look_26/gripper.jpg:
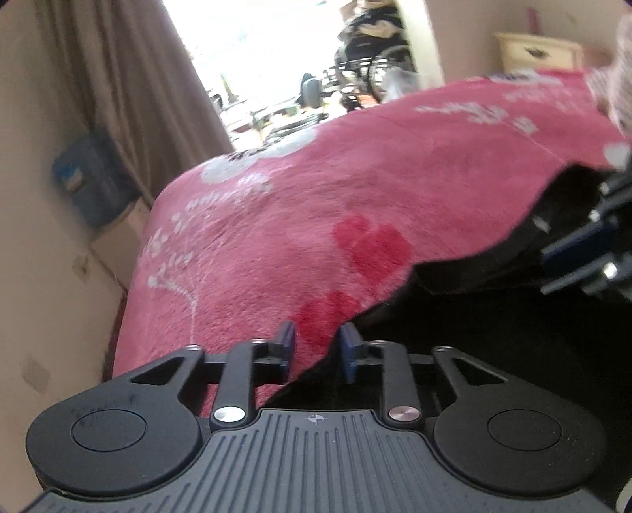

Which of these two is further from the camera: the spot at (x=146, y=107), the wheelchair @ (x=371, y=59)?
the wheelchair @ (x=371, y=59)

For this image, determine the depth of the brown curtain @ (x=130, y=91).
94.3 cm

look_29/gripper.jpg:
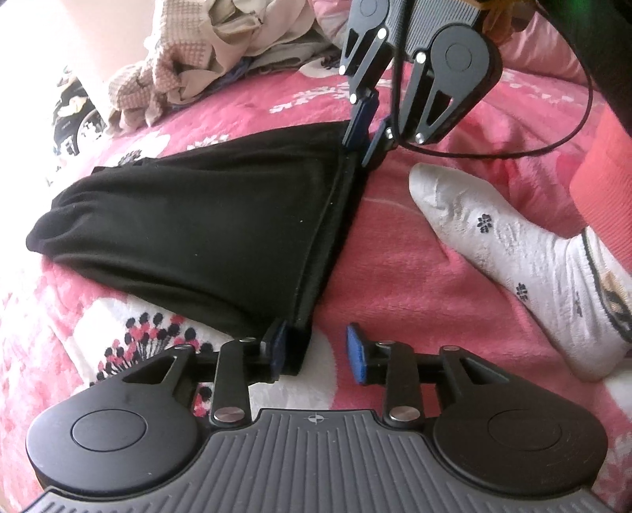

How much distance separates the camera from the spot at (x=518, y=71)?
31.5 cm

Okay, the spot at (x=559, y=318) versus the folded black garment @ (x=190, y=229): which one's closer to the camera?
the spot at (x=559, y=318)

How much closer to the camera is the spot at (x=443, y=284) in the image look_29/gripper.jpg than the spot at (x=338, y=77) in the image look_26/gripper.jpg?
155.3 cm

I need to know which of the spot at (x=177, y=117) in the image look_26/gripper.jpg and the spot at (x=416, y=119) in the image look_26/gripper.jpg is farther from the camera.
the spot at (x=177, y=117) in the image look_26/gripper.jpg

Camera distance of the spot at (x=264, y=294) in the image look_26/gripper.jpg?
21.3 cm

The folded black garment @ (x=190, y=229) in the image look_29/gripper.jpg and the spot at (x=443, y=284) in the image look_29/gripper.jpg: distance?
21.4 cm

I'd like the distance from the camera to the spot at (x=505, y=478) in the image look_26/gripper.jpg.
3.5 cm

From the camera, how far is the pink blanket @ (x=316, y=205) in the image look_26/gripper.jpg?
28.0 cm

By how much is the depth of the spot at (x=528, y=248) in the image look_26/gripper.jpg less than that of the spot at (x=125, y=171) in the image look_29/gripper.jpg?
17.6 cm

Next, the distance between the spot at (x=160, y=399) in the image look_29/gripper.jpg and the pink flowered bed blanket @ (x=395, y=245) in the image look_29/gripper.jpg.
17.9 cm

